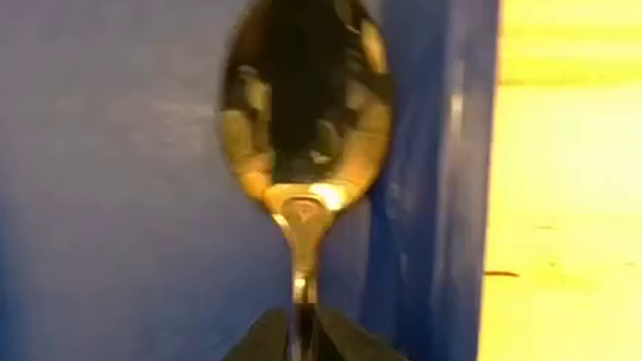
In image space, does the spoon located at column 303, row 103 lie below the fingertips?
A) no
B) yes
A) no
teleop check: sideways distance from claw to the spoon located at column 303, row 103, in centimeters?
0.1cm right.
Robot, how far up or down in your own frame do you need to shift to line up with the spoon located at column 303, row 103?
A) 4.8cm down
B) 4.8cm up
B) 4.8cm up
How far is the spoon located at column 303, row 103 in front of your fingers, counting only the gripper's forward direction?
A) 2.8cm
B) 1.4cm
B) 1.4cm
